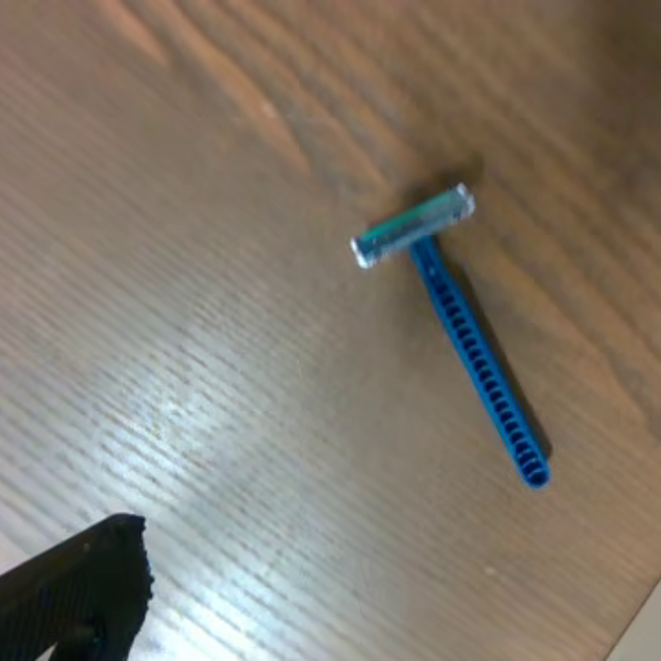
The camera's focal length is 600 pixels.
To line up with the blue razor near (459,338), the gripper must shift right.
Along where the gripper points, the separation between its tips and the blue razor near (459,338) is 5 in.
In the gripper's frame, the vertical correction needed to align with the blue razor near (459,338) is 1 in down.
